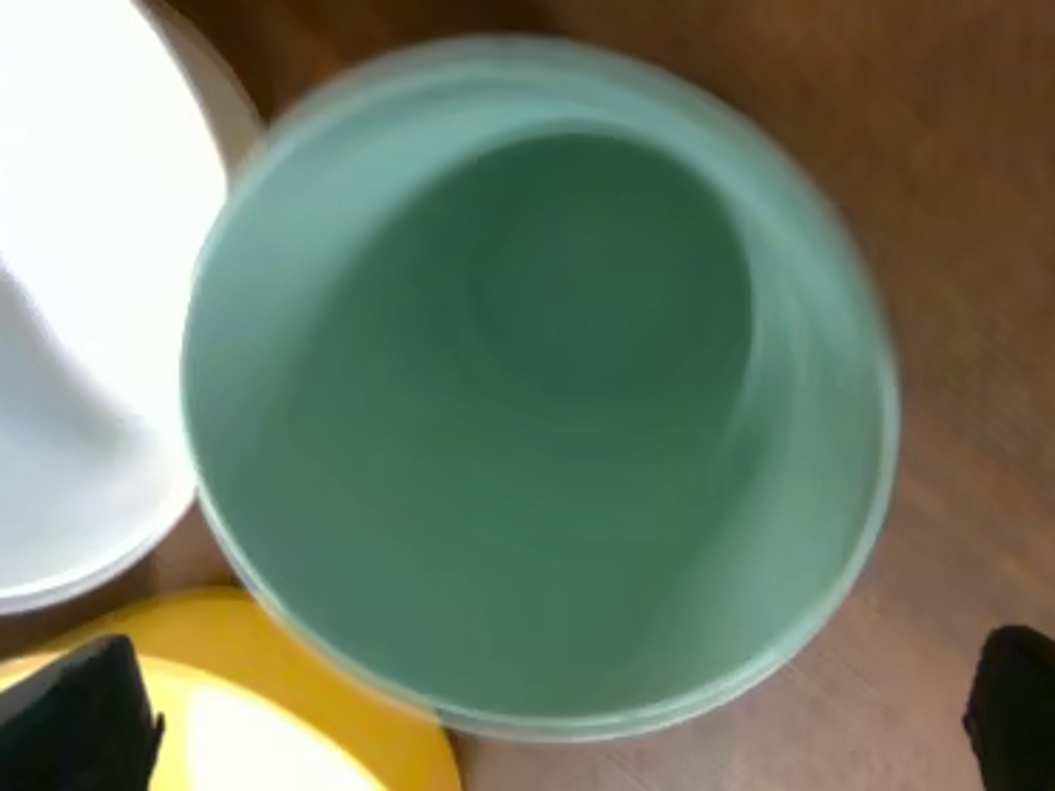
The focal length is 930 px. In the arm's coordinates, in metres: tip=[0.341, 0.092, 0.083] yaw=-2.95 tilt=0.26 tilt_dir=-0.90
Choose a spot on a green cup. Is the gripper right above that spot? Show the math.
Green cup: at (541, 371)
Going straight down, the gripper lands at: (601, 521)
Error right in the picture ≈ -0.016 m
Error up in the picture ≈ 0.010 m
Picture right, in the arm's axes = (cos(yaw), sin(yaw)) = (cos(-2.95), sin(-2.95)) = (-0.982, -0.190)
Picture up, in the arm's axes = (-sin(yaw), cos(yaw)) = (0.190, -0.982)
Move = error right × picture right + error up × picture up = -0.016 × (-0.982, -0.190) + 0.010 × (0.190, -0.982) = (0.018, -0.007) m
New position = tip + move = (0.341, 0.092) + (0.018, -0.007) = (0.359, 0.085) m
Length of the move = √(0.018² + (-0.007)²) = 0.019 m
Lined up (within 0.02 m)? 0.019 < 0.02, so yes
